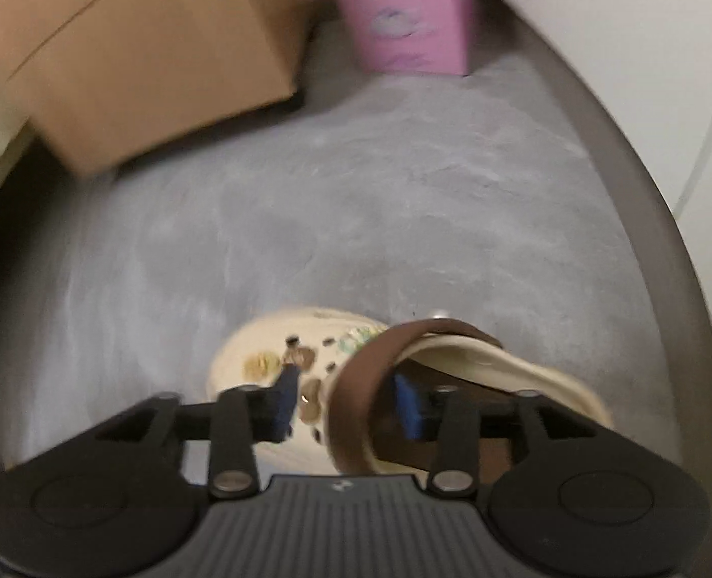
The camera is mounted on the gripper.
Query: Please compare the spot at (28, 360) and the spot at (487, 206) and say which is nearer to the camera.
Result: the spot at (487, 206)
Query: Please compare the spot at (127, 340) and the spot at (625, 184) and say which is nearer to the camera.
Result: the spot at (625, 184)
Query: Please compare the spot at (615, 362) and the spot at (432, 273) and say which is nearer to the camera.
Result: the spot at (615, 362)
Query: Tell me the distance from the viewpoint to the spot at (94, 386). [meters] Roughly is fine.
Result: 0.34 metres
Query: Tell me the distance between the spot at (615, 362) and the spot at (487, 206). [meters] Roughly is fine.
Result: 0.18 metres
